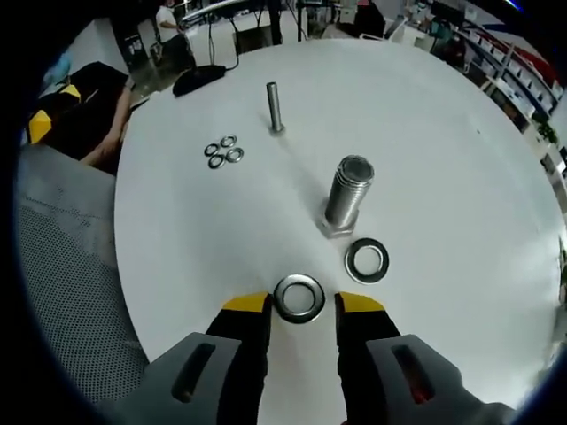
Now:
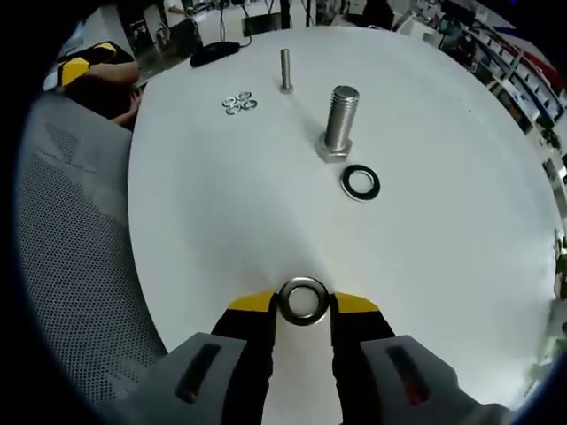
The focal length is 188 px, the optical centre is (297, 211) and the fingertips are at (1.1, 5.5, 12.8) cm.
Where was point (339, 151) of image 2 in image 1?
[344, 228]
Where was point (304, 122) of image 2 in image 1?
[300, 176]
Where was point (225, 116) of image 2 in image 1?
[208, 169]
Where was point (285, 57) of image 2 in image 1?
[273, 93]
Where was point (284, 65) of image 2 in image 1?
[272, 103]
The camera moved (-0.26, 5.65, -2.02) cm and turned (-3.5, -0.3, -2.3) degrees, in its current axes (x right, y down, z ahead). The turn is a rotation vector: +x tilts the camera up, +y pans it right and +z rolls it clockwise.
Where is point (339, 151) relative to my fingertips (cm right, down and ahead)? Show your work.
Same point in image 1: (344, 228)
Lens distortion: small
With the camera's turn undone = (344, 228) rotated by (3.5, 0.3, 2.3) degrees = (344, 218)
Disparity in y = 218 − 151 = 67 px
Pixels from centre = 218 − 211 = 7 px
Depth = (focal length × move down − pixels from centre × move ahead) ÷ disparity = (188 × 5.65 − 7 × (-2.02)) ÷ 67 = (1062.2 − (-14.14)) ÷ 67 = 1076.34 ÷ 67 = 16.1 cm
Right of the camera ≈ 3.8 cm
Down from the camera ≈ -5.4 cm
Offset = (right, down, depth) − fingertips = (3.8, -5.4, 16.1) − (1.1, 5.5, 12.8) = (2.7, -10.9, 3.3) cm
Would the fingertips close on that exact spot? no
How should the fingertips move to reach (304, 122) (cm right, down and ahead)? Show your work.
Same point in image 1: (300, 176)
Lens distortion: too large to triangulate
Depth ≈ 18.1 cm
Right of the camera ≈ 0.7 cm
Down from the camera ≈ -9.3 cm
Offset = (right, down, depth) − fingertips = (0.7, -9.3, 18.1) − (1.1, 5.5, 12.8) = (-0.4, -14.8, 5.3) cm
Would the fingertips close on that exact spot? no
